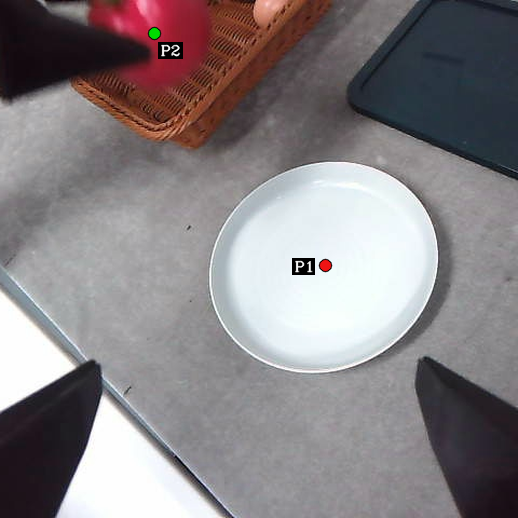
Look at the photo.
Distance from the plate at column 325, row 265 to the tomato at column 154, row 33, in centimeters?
about 21.4 cm
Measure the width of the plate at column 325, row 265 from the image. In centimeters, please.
about 18.5 cm
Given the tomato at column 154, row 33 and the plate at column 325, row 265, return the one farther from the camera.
the plate
